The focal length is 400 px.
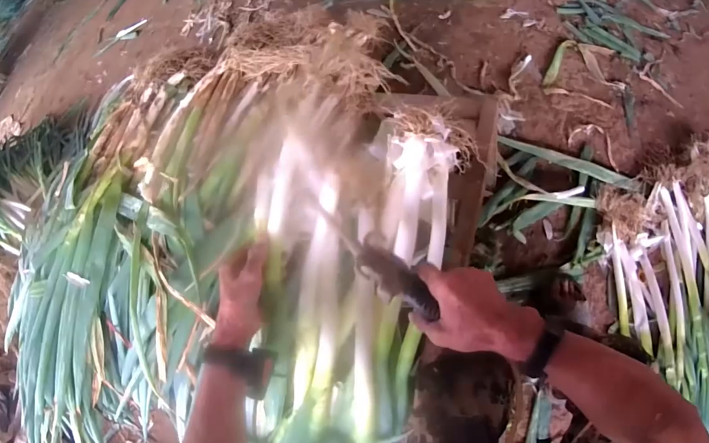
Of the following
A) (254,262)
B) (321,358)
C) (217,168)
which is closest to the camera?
(254,262)

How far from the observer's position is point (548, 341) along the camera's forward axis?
35.7cm

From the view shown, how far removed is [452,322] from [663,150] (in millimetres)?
870

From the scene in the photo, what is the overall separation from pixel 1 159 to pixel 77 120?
476 mm

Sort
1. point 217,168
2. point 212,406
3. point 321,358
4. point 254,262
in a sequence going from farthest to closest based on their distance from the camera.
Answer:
point 217,168, point 321,358, point 254,262, point 212,406

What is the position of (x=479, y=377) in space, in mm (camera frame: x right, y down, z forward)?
(144, 181, 417)

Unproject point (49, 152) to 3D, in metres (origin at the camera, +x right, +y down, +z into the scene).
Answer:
(-1.545, -0.324, 1.552)

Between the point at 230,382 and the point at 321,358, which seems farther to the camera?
the point at 321,358

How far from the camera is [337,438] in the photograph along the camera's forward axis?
0.56 metres

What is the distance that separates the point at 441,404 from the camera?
1.388ft

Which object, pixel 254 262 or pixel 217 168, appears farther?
pixel 217 168

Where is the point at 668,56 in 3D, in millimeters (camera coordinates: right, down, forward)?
(1002, -498, 880)

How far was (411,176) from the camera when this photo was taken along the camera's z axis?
1.672 ft

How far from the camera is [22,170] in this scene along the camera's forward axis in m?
1.41

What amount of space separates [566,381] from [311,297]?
1.137 feet

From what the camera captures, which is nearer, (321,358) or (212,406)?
(212,406)

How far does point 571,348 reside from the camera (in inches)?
13.39

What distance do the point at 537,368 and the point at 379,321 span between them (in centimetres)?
23.1

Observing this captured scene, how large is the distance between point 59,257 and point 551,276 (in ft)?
3.39

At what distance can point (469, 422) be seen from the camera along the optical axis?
0.41 metres

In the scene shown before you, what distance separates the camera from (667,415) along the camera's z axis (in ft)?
0.83

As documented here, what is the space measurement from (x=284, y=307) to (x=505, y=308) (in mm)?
302

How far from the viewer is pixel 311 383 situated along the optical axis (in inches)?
21.91
